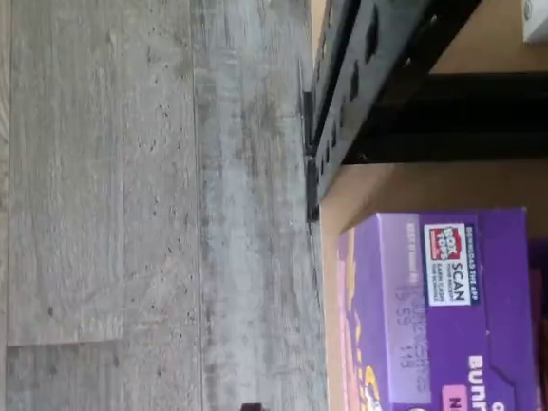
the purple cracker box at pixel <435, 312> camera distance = 17 cm.
